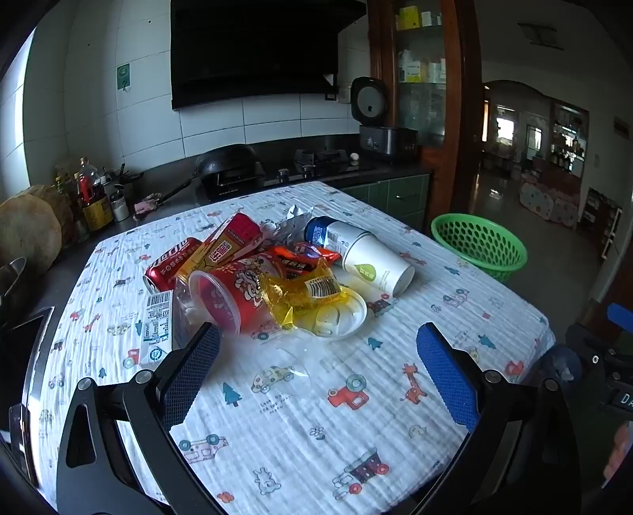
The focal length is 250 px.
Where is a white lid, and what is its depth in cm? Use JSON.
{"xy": [340, 317], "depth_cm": 29.7}
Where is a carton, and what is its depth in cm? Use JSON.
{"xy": [158, 329], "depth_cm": 20.7}
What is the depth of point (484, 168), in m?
4.67
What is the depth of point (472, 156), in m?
1.12
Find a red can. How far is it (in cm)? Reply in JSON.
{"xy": [168, 263], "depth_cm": 31.6}
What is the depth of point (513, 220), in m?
2.41
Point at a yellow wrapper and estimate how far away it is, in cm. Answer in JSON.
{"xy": [305, 293], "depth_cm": 25.4}
